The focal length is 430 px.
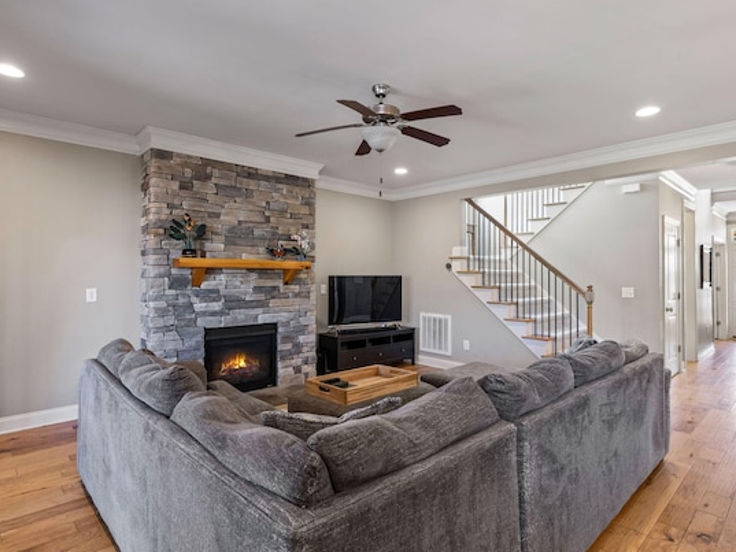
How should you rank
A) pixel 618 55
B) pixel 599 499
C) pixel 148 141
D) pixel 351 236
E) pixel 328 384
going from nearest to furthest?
pixel 599 499 < pixel 618 55 < pixel 328 384 < pixel 148 141 < pixel 351 236

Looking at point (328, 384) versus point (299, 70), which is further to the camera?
point (328, 384)

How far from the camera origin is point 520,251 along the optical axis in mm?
6736

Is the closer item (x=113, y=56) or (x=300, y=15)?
(x=300, y=15)

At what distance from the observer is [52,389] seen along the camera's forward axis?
3.81 m

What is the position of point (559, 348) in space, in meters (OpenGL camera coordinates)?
(2.39, -0.91, -5.35)

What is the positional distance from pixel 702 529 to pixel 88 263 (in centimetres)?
491

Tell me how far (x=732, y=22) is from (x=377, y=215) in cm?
462

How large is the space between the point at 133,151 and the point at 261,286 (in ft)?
6.01

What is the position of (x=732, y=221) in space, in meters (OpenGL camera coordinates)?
(7.37, 1.11, -8.66)

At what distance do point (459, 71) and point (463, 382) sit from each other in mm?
2083

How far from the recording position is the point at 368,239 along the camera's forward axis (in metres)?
6.33

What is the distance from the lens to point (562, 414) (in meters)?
1.90

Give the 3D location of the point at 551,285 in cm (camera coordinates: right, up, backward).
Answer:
(268, -14, -624)

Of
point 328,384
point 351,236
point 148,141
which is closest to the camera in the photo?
point 328,384

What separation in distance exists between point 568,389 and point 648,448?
1.21 metres

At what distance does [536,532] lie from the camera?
172 centimetres

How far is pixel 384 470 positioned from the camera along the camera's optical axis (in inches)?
49.1

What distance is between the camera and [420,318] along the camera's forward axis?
6370mm

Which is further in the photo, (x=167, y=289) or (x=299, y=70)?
(x=167, y=289)

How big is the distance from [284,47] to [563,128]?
2605mm

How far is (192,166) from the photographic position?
4180mm

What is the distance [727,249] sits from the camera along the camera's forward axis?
869 centimetres
